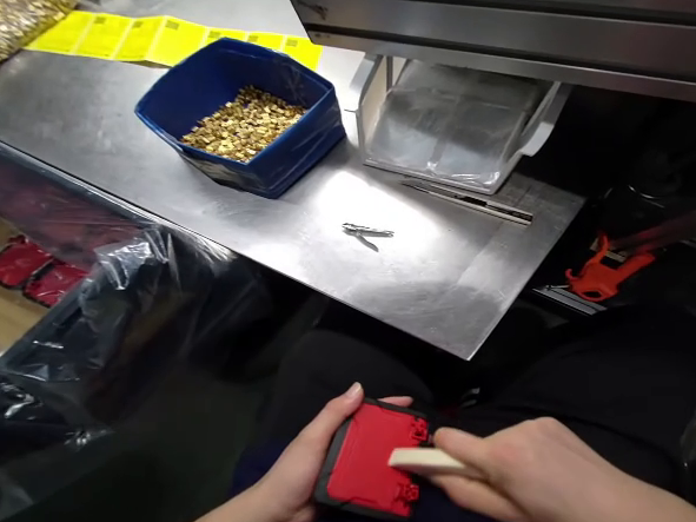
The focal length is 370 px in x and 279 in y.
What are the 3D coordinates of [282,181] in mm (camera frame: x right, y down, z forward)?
(-69, -115, 428)

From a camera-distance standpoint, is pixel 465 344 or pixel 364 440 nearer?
pixel 364 440

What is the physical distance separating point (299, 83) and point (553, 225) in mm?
352

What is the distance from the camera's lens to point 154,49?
20.62 inches

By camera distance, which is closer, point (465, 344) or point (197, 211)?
point (465, 344)

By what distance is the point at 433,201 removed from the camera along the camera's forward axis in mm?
427

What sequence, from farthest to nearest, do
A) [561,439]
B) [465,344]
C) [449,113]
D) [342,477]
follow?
[449,113] > [465,344] > [342,477] > [561,439]

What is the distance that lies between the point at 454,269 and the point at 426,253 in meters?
0.039

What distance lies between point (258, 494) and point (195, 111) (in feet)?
1.651

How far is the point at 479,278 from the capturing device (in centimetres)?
39.5

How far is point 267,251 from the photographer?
0.427 meters

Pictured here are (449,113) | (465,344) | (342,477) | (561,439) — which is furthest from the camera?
(449,113)

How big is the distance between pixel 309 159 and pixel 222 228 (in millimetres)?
141

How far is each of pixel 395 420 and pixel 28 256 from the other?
62.0cm

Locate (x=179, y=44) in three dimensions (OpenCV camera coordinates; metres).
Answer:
(-0.210, -0.364, 0.524)

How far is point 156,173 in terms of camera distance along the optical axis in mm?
471

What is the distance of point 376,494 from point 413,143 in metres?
0.449

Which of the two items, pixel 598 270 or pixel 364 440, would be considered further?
pixel 598 270

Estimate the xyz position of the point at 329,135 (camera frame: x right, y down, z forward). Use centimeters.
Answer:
(-1.9, -18.9, 44.1)

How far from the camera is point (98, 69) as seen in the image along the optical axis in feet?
1.767

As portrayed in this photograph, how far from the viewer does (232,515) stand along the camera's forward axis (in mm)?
271

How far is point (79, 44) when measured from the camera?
1.797 feet

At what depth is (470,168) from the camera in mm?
414
